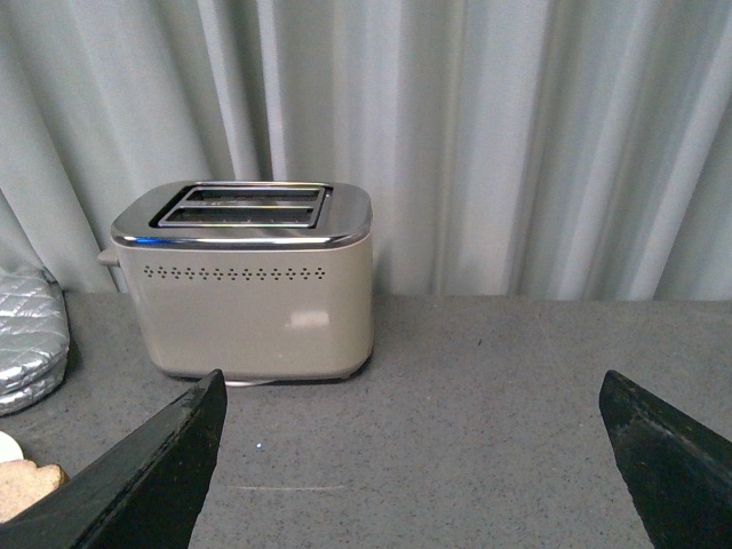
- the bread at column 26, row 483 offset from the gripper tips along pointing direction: 16.2 centimetres
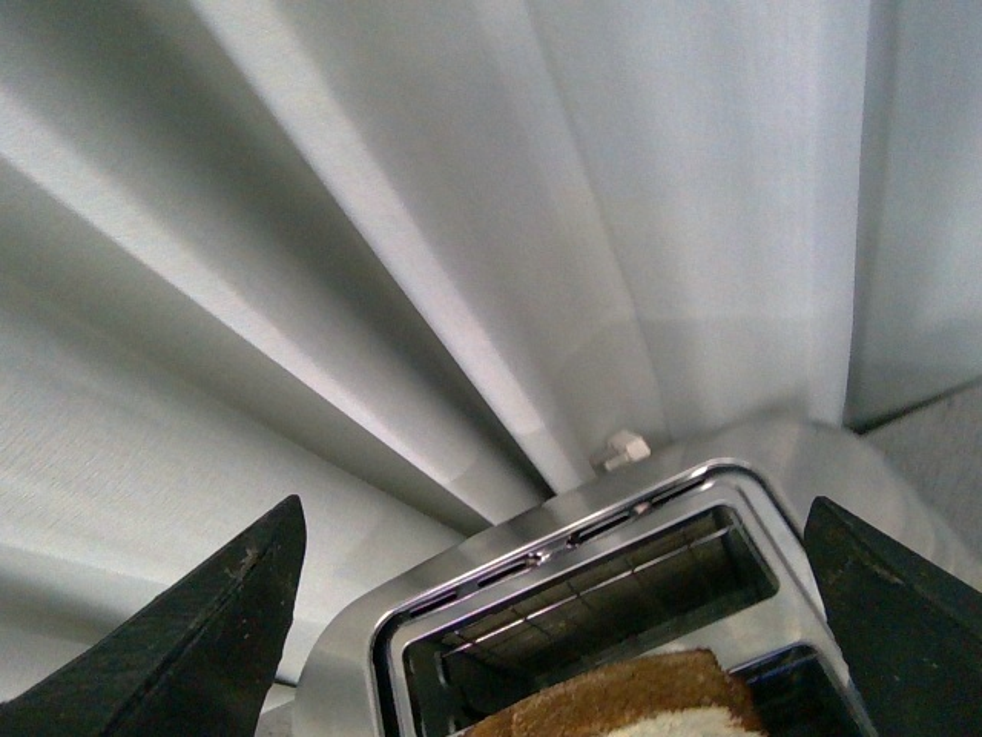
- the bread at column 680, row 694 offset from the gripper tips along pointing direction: 2.4 centimetres
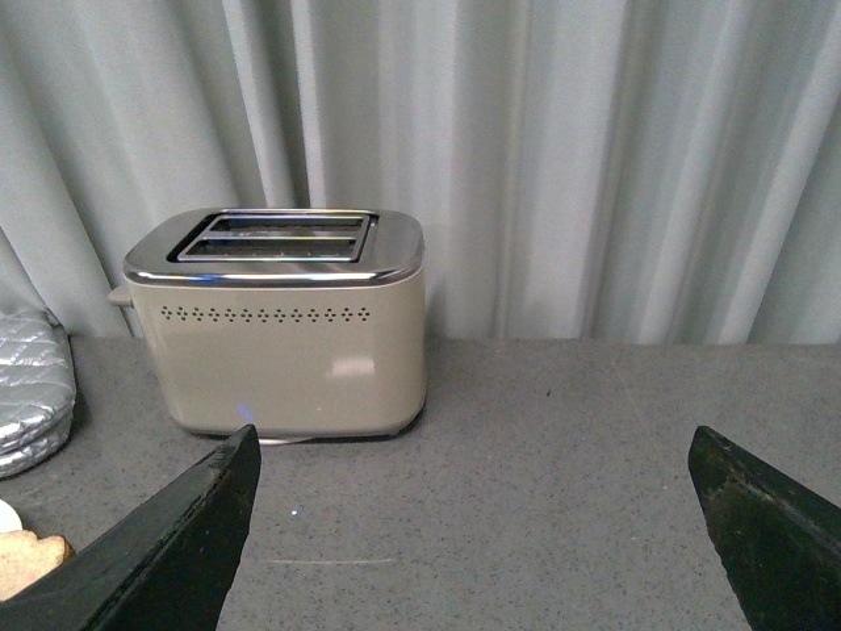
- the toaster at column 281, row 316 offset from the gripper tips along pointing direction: 28.7 centimetres
